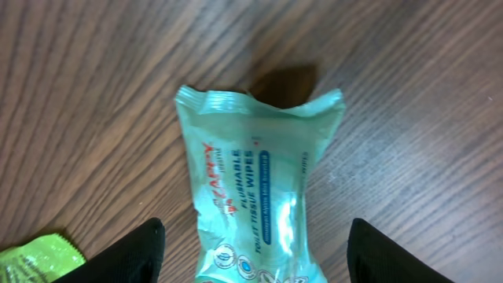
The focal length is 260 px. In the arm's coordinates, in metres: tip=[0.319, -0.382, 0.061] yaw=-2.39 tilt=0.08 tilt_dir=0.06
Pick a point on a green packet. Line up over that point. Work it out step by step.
Green packet: pixel (255, 144)
Where the gripper would land: (253, 192)
Offset right in the image: about 0.001 m
Offset up in the image: about 0.023 m
Image right, in the arm's axes = (cos(yaw), sin(yaw)) = (cos(-2.39), sin(-2.39)) = (-0.731, -0.683)
Image up, in the arm's axes = (-sin(yaw), cos(yaw)) = (0.683, -0.731)
Move = offset right * image right + offset up * image up = 0.001 * (-0.731, -0.683) + 0.023 * (0.683, -0.731) = (0.015, -0.017) m
Target = tip + move = (0.319, -0.382) + (0.015, -0.017) = (0.334, -0.399) m
Length of the move = sqrt(0.015^2 + (-0.017)^2) = 0.023 m
Lined up to begin with (within 0.02 m)? 0.023 >= 0.02, so no
